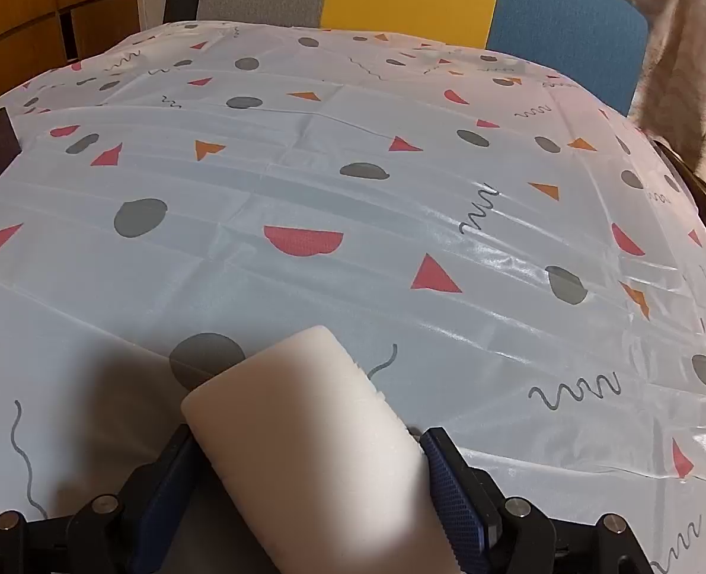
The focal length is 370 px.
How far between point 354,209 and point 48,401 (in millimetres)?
172

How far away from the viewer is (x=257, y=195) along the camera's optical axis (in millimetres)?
190

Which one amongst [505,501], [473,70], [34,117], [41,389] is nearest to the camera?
[505,501]

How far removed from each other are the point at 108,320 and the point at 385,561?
0.445 ft

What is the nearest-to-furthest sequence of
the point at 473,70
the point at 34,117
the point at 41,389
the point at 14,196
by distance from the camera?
the point at 41,389
the point at 14,196
the point at 34,117
the point at 473,70

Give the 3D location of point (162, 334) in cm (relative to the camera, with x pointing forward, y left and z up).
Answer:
(12.7, 7.4, -1.7)

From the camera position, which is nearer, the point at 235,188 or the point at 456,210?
the point at 235,188

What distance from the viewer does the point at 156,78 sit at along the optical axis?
330 mm

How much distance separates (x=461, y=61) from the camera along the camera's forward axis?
52.9 centimetres

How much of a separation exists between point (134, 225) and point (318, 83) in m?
0.261

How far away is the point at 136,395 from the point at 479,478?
0.117 meters

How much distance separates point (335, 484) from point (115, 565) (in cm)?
6.2

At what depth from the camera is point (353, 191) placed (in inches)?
8.07

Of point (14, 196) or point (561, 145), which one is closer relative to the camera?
point (14, 196)

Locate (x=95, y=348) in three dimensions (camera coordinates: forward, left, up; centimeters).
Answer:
(11.6, 10.1, -2.1)

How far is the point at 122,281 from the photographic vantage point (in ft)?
0.456

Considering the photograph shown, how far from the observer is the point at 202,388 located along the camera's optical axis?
0.103 m

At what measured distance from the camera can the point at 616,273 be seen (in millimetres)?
212

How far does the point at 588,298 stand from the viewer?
0.188m

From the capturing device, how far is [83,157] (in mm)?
203

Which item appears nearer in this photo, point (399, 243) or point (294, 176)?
point (399, 243)

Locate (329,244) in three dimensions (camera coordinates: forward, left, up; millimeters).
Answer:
(174, 11, 20)

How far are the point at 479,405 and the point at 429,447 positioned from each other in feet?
0.135
